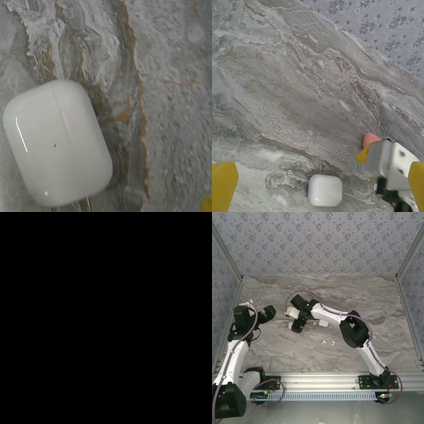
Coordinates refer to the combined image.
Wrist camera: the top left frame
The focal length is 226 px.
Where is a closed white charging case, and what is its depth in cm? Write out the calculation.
Location: (58, 141)
Opposite edges: (36, 87), (79, 200)
Size in pixels = sqrt((79 - 36)^2 + (200 - 87)^2) = 121 px
Actual size: about 5.7 cm
Depth = focal length * actual size / size in pixels = 226 * 5.7 / 121 = 10.6 cm
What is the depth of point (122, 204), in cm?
12.6
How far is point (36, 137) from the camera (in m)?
0.105
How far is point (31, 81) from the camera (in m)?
0.124
